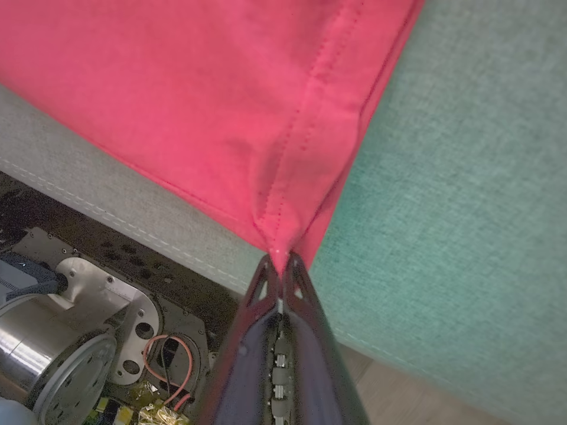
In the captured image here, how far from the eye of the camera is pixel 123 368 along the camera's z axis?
0.443 meters

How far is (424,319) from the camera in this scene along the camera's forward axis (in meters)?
0.125

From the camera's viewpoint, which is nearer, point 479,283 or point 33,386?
point 479,283

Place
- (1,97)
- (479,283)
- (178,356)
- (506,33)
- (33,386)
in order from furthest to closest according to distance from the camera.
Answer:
(178,356) → (33,386) → (1,97) → (479,283) → (506,33)

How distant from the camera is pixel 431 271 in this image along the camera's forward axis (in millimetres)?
117

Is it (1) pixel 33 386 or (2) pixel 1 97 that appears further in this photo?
(1) pixel 33 386

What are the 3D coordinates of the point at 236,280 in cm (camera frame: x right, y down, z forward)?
(-2.4, 3.4, 14.7)

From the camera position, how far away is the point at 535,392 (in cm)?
12.5

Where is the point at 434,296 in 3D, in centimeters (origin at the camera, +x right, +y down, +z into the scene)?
(6.1, 3.4, 12.0)

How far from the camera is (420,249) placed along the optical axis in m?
0.115

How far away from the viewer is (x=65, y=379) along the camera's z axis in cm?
31.3

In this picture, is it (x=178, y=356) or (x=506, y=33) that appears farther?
(x=178, y=356)

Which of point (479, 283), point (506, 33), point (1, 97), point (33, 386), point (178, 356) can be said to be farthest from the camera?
point (178, 356)

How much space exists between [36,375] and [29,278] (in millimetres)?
170

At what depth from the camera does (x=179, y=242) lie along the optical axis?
0.484 ft

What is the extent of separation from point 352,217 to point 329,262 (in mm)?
22

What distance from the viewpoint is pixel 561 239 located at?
0.341 ft

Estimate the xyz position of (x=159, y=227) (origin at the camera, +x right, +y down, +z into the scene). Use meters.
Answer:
(-0.063, 0.008, 0.148)

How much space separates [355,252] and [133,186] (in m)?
0.110

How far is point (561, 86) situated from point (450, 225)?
5.5 centimetres

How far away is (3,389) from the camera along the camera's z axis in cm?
28.0

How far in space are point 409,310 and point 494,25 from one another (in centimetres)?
10.6
